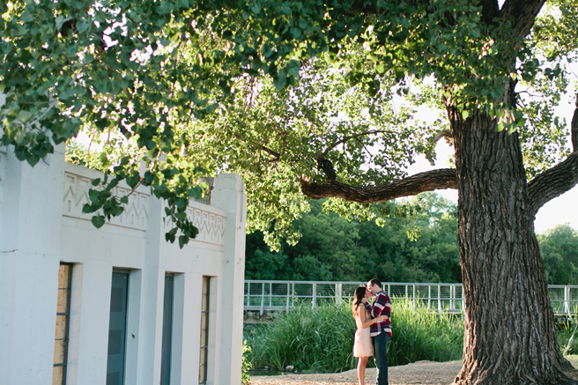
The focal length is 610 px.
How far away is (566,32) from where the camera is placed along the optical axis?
12.6 metres

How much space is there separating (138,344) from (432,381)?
730cm

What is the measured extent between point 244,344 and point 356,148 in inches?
254

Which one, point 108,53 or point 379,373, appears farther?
point 379,373

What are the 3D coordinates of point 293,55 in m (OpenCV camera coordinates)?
(0.05, -1.30, 5.76)

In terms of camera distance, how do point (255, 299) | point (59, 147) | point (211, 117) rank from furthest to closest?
point (255, 299), point (211, 117), point (59, 147)

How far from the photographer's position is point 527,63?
22.6ft

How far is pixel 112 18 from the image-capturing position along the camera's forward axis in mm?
4672

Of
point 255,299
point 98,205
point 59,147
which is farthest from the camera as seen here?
point 255,299

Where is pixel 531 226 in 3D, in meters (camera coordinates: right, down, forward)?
(3.85, 0.55, 9.56)

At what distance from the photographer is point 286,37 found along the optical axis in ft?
17.1

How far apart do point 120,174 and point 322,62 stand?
27.7 ft

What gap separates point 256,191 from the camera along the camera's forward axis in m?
14.4

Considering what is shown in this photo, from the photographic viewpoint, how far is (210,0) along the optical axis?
18.3 feet

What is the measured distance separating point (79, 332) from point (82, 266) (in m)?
0.64

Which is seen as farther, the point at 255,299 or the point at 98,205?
the point at 255,299

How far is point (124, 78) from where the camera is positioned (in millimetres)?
4550

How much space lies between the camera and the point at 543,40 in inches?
537

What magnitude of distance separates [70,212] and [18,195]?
0.74 metres

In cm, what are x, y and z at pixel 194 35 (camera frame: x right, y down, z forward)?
(-91, -152, 595)

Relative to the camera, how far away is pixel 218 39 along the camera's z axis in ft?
28.3

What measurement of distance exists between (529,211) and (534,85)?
604 centimetres

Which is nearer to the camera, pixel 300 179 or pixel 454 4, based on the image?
pixel 454 4
